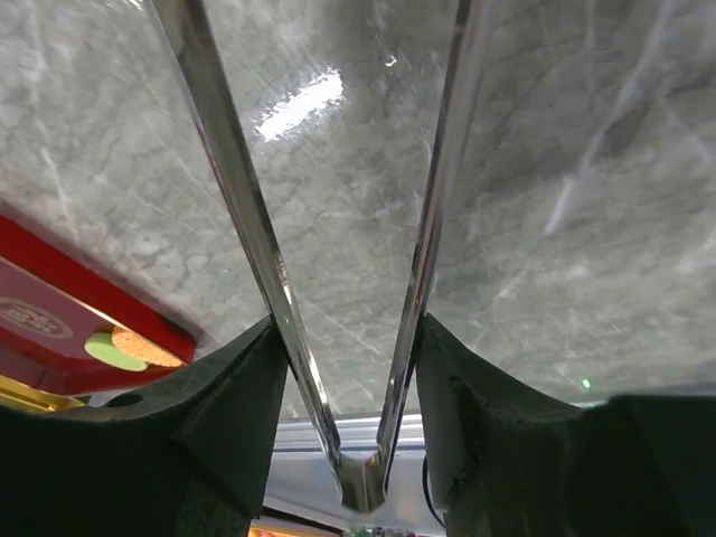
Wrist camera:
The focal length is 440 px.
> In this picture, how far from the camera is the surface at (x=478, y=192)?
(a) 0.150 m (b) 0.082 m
a
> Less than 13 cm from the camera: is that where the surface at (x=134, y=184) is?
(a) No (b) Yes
a
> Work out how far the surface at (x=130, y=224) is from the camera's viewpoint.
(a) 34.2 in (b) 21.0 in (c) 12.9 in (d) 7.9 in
d
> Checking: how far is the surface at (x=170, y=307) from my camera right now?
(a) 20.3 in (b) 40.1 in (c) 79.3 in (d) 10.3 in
d
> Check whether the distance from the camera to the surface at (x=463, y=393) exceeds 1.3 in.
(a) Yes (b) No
a
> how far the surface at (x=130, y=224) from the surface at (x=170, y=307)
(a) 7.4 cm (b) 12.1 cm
a
